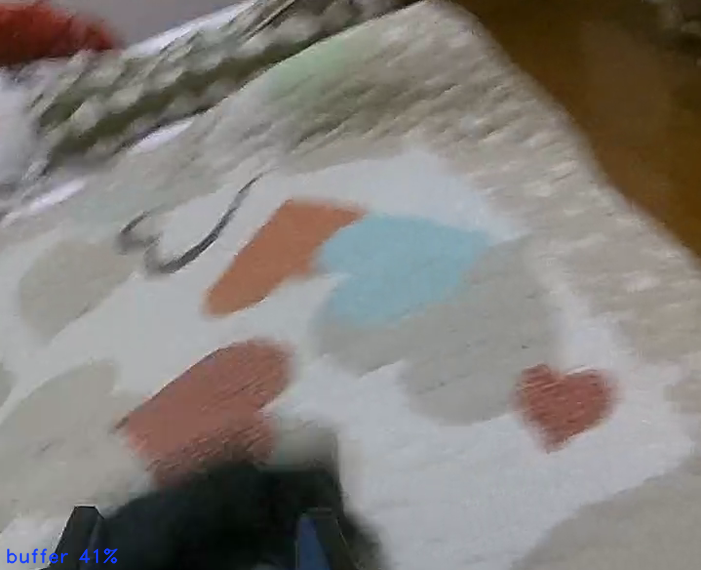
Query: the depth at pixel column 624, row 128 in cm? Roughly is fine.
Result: Approximately 156 cm.
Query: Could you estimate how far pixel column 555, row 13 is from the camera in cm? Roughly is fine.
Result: Its depth is about 248 cm.
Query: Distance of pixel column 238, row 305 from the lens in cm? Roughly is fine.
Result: 34 cm.
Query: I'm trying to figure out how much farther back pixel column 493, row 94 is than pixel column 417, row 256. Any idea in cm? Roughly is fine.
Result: 9 cm behind.
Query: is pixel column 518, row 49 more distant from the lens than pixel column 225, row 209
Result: yes
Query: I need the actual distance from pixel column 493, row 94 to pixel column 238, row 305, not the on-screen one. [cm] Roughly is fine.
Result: About 24 cm, straight-line.
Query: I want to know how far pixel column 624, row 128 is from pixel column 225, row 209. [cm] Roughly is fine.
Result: The distance is about 149 cm.
